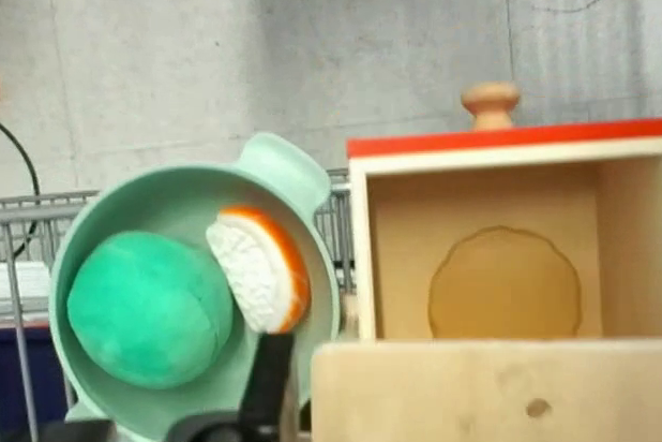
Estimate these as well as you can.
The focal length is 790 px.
Where, left or right, would the mint-green plush ball be in a top-bottom flipped copy of the picture?
left
Does moving the pale green bowl at (x=166, y=204) to the image centre require increasing its x-coordinate?
yes
